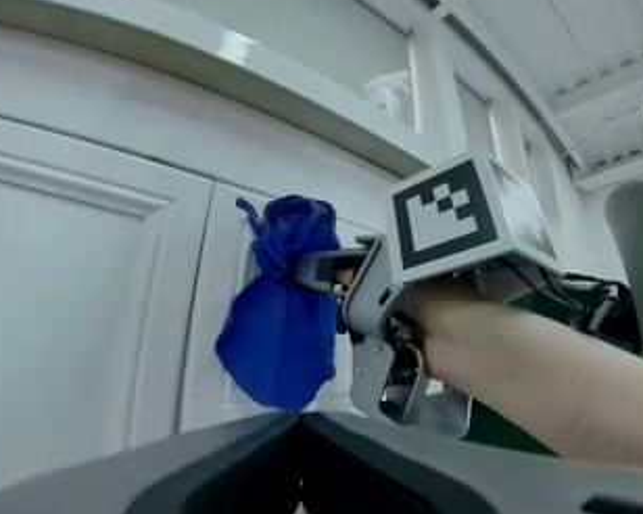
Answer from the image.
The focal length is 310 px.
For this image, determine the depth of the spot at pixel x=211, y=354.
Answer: Roughly 23.9 centimeters
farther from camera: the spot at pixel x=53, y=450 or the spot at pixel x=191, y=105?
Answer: The spot at pixel x=191, y=105
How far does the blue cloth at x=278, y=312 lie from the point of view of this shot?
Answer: Roughly 24.7 centimeters
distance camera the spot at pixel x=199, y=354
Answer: Roughly 23.3 centimeters
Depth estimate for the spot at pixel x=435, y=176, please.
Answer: Roughly 16.6 centimeters
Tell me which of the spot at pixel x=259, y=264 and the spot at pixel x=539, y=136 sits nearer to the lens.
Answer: The spot at pixel x=259, y=264
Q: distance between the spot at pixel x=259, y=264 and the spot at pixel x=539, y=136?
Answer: Roughly 376.6 centimeters
